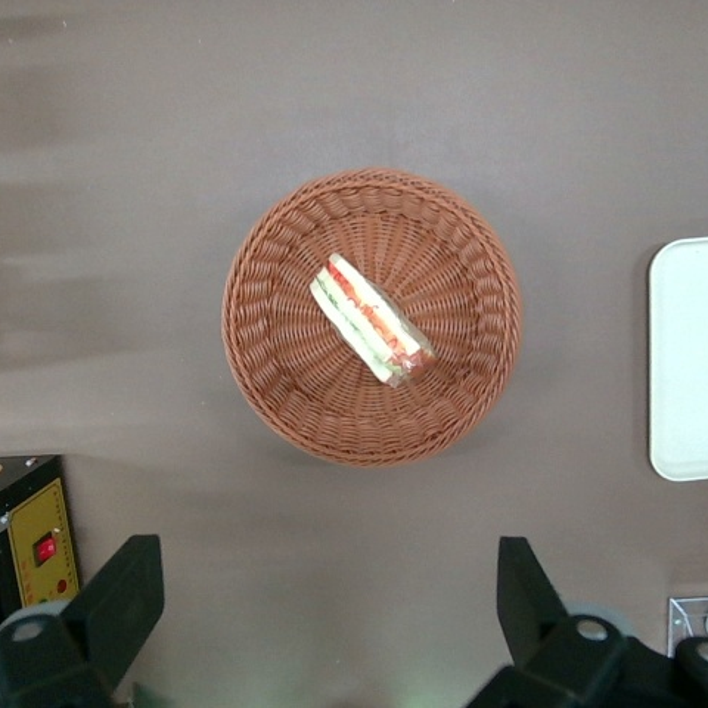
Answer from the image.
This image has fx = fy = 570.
Does the reddish-brown wicker basket at (272, 382) span more than 230 millimetres in width? (Y/N)
=> Y.
the move from the sandwich at (370, 322) to the reddish-brown wicker basket at (272, 382) in camera left/right, up/down, forward/back? In mm, please. Roughly is fine.
=> left: 105 / down: 57 / forward: 90
